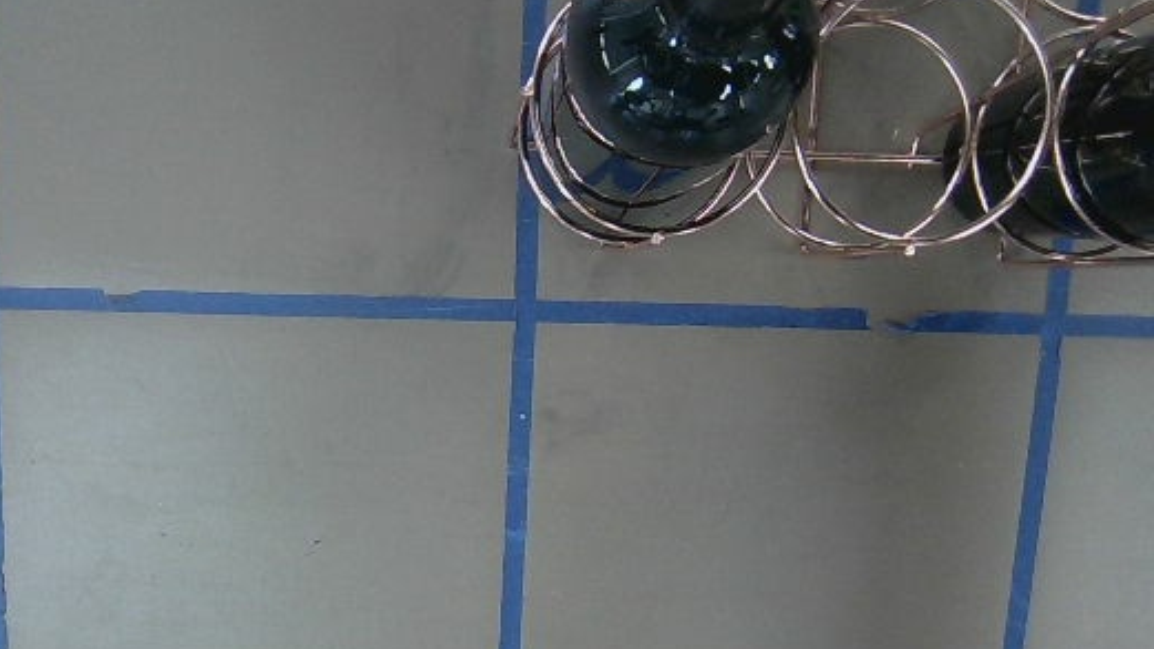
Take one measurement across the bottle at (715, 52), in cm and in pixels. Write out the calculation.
Actual size ≈ 6.9 cm
Endpoints: (565, 52), (814, 52)
Size in the image = 814 - 565 = 249 px
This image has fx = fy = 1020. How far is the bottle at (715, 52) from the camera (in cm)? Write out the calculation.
Depth = focal length * actual size / size in the image = 1020 * 6.9 / 249 = 28.3 cm
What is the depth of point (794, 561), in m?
0.477
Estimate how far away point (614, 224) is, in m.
0.342
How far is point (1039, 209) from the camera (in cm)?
37.2
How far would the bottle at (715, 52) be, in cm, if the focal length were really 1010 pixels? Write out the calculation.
Depth = focal length * actual size / size in the image = 1010 * 6.9 / 249 = 28.0 cm
